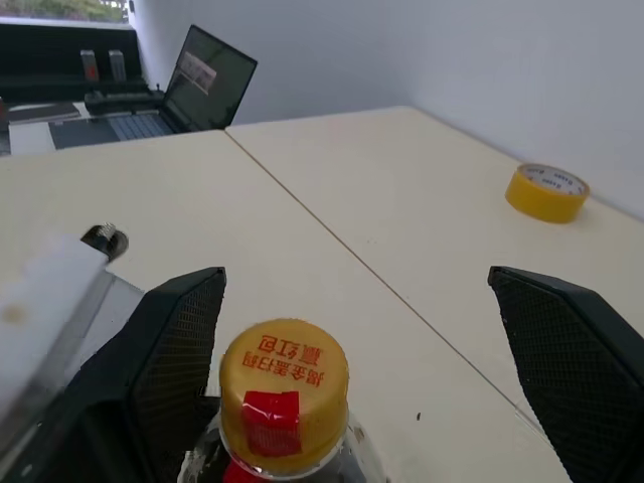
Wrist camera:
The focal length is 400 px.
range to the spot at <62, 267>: 8.9 cm
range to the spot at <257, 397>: 7.8 cm
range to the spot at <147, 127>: 91.1 cm
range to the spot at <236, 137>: 59.3 cm
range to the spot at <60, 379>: 7.5 cm
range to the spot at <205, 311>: 8.2 cm
